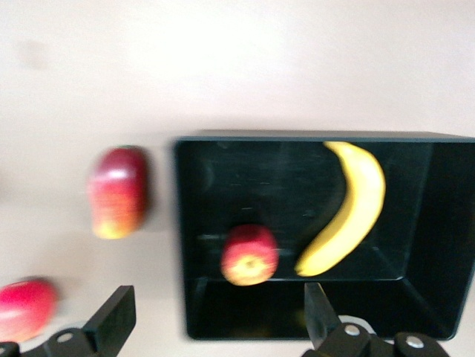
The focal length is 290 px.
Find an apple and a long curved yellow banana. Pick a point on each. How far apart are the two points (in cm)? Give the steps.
Apple: at (249, 258), depth ≈ 34.3 cm
Long curved yellow banana: at (355, 219), depth ≈ 35.9 cm
Difference in the image plane ≈ 14.0 cm
Depth difference = 35.9 − 34.3 = 1.6 cm
Straight-line distance = √(difference in the image plane² + depth difference²) = √(14.0² + 1.6²) = 14.1 cm
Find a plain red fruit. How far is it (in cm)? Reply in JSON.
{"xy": [117, 180], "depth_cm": 31.6}
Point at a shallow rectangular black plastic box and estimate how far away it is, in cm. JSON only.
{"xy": [404, 280], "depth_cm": 40.9}
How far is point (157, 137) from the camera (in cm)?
35.2
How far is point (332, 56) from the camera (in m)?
0.322
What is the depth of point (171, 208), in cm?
38.6
